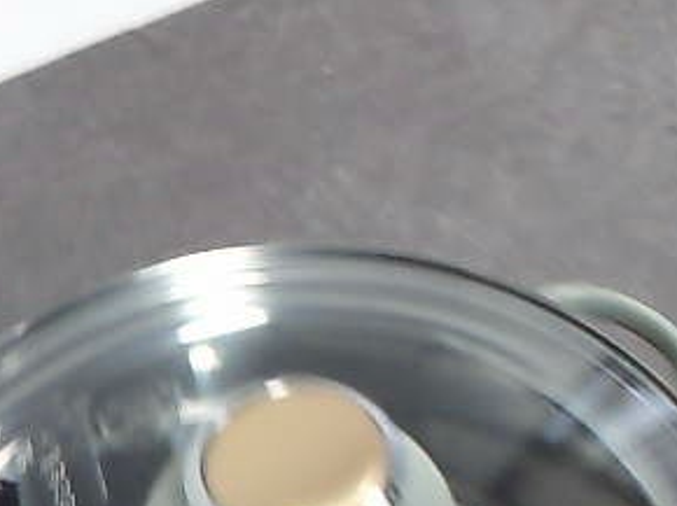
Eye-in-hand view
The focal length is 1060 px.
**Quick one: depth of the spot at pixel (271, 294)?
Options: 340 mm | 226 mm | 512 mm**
340 mm

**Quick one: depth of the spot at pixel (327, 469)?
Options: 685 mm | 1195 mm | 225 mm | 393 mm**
225 mm

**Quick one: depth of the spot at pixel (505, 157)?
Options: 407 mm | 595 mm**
595 mm

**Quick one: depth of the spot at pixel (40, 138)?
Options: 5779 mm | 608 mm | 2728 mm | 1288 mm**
608 mm

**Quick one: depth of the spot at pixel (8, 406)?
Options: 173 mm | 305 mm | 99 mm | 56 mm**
305 mm

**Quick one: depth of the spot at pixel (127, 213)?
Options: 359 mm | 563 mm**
563 mm

